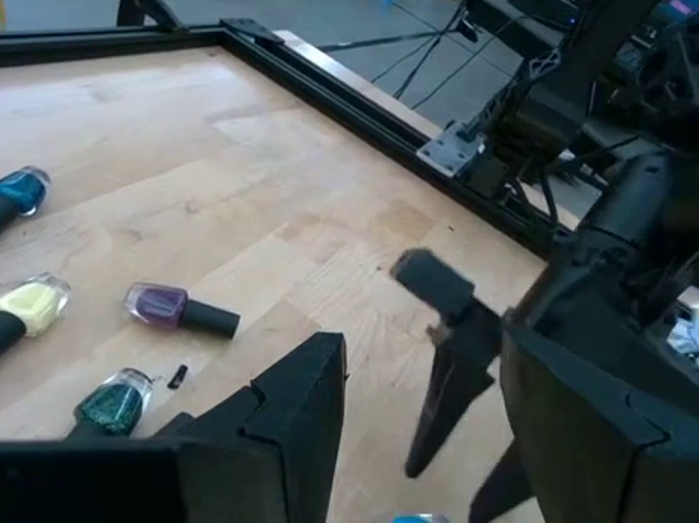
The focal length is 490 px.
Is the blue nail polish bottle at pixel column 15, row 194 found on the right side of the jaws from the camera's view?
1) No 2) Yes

1)

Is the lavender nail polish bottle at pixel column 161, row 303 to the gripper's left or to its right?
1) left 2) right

1)

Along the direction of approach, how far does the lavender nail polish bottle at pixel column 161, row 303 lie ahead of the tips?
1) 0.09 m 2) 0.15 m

2)

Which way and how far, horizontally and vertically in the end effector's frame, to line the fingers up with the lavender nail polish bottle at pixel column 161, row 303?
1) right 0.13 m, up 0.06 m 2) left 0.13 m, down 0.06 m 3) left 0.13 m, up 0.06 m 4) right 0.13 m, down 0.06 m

2)

